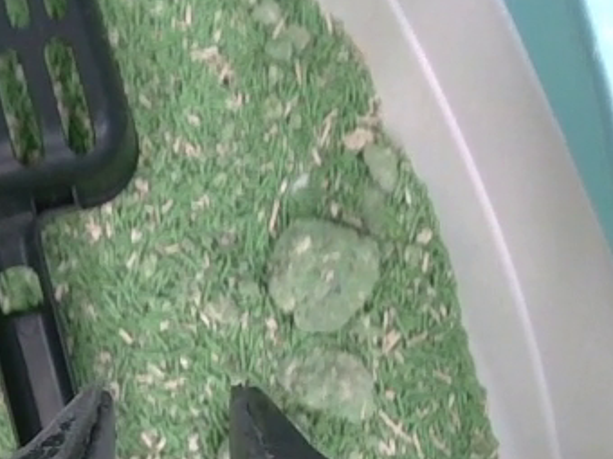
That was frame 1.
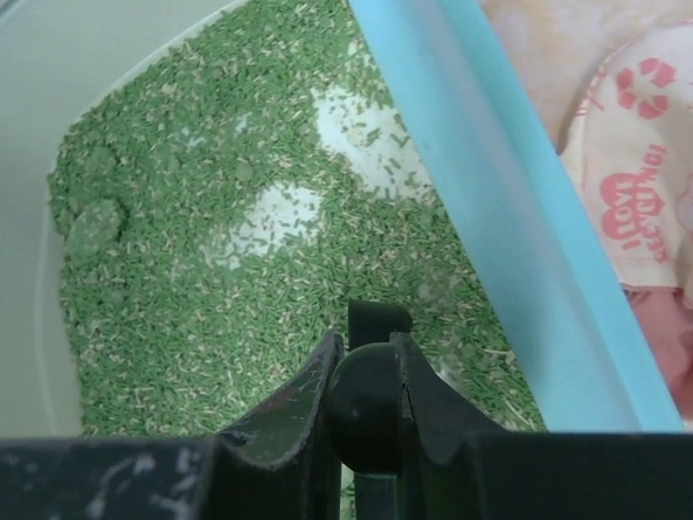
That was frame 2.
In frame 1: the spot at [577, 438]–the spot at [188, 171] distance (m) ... 0.153
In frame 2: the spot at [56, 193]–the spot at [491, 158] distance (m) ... 0.347
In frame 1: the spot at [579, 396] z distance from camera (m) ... 0.245
